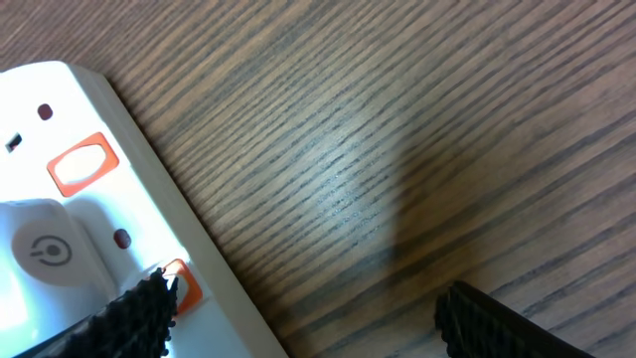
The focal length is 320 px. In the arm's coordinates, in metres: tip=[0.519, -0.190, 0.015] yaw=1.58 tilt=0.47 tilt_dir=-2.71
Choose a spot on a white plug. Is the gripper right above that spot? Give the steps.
White plug: pixel (41, 253)
Spot straight below the gripper: (328, 273)
Offset right in the image ≈ -0.067 m
Offset up in the image ≈ 0.015 m
Image right, in the arm's axes = (cos(yaw), sin(yaw)) = (cos(1.58), sin(1.58)) = (-0.009, 1.000)
Image up, in the arm's axes = (-sin(yaw), cos(yaw)) = (-1.000, -0.009)
Move = offset right · image right + offset up · image up = -0.067 · (-0.009, 1.000) + 0.015 · (-1.000, -0.009) = (-0.014, -0.067) m
Goal = tip + move = (0.519, -0.190) + (-0.014, -0.067) = (0.505, -0.257) m
Distance to move = √((-0.014)² + (-0.067)²) = 0.068 m
Lined up (within 0.02 m)? 0.068 ≥ 0.02, so no
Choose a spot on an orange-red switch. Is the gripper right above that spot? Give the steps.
Orange-red switch: pixel (183, 284)
Spot straight below the gripper: (328, 273)
Offset right in the image ≈ -0.045 m
Offset up in the image ≈ -0.001 m
Image right, in the arm's axes = (cos(yaw), sin(yaw)) = (cos(1.58), sin(1.58)) = (-0.009, 1.000)
Image up, in the arm's axes = (-sin(yaw), cos(yaw)) = (-1.000, -0.009)
Move = offset right · image right + offset up · image up = -0.045 · (-0.009, 1.000) + (-0.001) · (-1.000, -0.009) = (0.001, -0.045) m
Goal = tip + move = (0.519, -0.190) + (0.001, -0.045) = (0.520, -0.235) m
Distance to move = √(0.001² + (-0.045)²) = 0.045 m
Lined up (within 0.02 m)? 0.045 ≥ 0.02, so no
